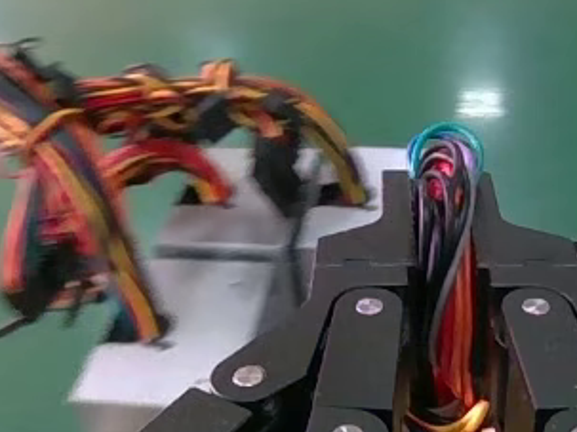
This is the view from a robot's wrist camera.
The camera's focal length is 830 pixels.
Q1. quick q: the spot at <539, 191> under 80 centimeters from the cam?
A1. Nope.

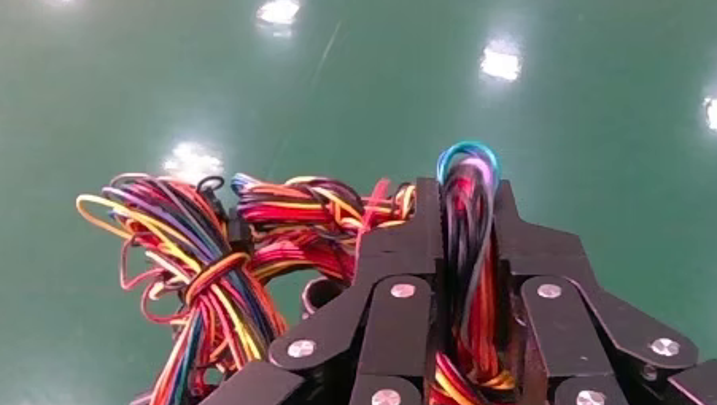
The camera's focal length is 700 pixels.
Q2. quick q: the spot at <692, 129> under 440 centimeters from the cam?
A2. Yep.

